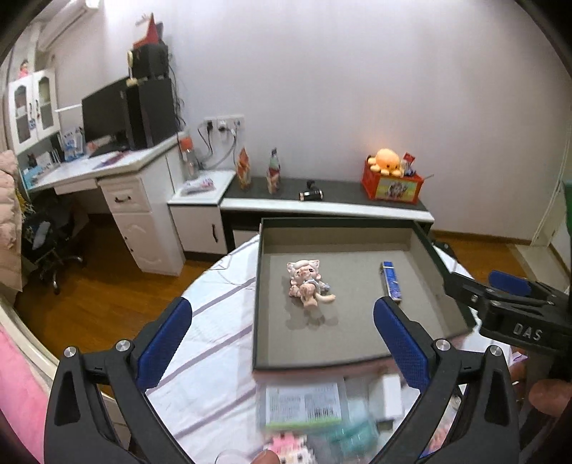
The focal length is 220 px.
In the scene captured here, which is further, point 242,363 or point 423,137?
point 423,137

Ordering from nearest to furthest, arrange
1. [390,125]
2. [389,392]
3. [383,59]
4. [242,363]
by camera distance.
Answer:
1. [389,392]
2. [242,363]
3. [383,59]
4. [390,125]

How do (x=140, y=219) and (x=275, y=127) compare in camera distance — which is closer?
(x=140, y=219)

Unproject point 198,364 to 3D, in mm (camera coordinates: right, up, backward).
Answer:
(-98, -154, -216)

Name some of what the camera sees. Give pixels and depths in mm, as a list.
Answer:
- figurine (308, 283): 263 mm

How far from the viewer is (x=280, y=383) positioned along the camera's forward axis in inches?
7.19

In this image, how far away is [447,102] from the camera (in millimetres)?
897

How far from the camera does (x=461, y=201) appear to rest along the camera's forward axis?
1308mm

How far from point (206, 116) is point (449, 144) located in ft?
5.216

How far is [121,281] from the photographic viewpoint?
116.2 centimetres

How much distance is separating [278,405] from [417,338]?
16.3 cm

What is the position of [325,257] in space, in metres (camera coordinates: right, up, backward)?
(0.074, -0.038, -0.363)

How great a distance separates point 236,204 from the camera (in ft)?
3.597

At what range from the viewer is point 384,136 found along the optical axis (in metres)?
1.127

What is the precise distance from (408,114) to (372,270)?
1.209 metres

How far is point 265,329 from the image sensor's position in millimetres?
255

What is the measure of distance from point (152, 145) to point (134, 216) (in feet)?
1.249

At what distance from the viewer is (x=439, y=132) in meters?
1.037
